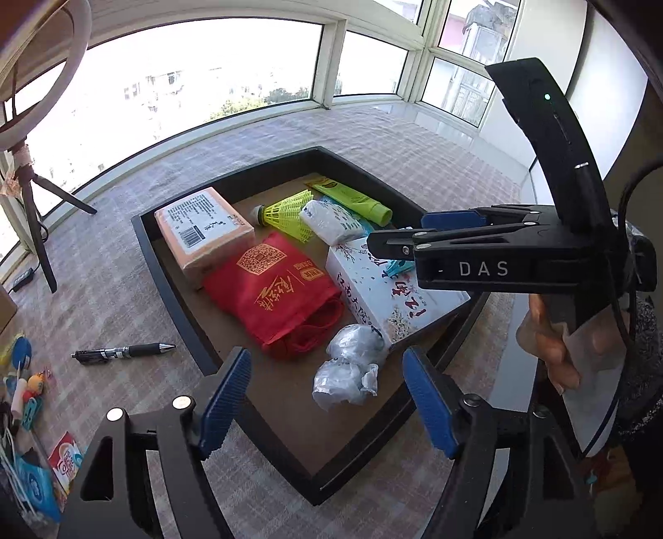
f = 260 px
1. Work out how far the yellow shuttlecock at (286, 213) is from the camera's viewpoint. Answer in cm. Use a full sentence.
The distance between the lens and the yellow shuttlecock at (286, 213) is 28.1 cm.
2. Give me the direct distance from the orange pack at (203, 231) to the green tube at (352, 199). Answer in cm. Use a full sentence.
The 3D distance between the orange pack at (203, 231) and the green tube at (352, 199) comes to 21.2 cm.
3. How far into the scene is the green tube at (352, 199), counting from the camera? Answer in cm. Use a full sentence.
The green tube at (352, 199) lies at roughly 35.2 cm from the camera.
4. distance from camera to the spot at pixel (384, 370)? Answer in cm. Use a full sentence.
The distance from the camera to the spot at pixel (384, 370) is 23.0 cm.
